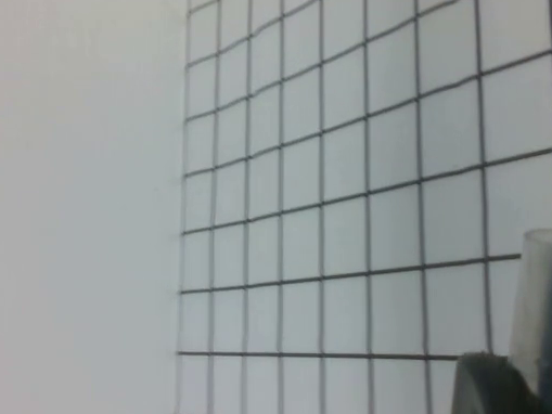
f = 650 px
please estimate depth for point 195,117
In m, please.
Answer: 0.707 m
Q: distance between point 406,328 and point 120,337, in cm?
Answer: 26.5 cm
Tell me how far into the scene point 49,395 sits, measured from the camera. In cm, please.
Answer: 52.4 cm
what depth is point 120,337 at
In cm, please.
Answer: 58.1 cm
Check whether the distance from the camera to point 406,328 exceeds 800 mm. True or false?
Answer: False
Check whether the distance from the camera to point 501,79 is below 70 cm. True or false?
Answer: True
